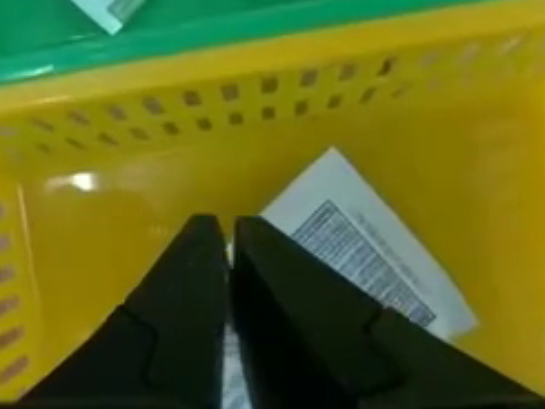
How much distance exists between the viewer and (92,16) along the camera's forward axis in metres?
0.160

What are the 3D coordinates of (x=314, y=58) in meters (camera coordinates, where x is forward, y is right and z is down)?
(0.115, 0.006, -0.023)

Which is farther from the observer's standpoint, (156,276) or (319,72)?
(319,72)

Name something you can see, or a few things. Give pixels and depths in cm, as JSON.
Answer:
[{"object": "yellow bin", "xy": [23, 216], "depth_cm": 16.6}]

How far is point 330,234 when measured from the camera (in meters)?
0.161

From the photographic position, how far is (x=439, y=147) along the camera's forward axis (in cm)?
17.1

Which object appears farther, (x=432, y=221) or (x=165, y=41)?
(x=432, y=221)

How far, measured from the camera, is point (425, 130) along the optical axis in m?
0.171

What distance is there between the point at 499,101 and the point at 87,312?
107 millimetres

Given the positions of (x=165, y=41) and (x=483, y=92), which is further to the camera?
(x=483, y=92)

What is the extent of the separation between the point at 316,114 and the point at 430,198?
33mm

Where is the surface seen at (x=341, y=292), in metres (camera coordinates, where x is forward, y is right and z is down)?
(0.085, 0.007, 0.010)

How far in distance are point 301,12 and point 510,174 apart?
3.10 inches

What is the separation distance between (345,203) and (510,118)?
4.4 centimetres

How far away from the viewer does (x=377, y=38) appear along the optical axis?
11.5 cm

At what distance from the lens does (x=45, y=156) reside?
0.500 ft

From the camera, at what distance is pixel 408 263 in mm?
164

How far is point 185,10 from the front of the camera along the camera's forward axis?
0.542 ft
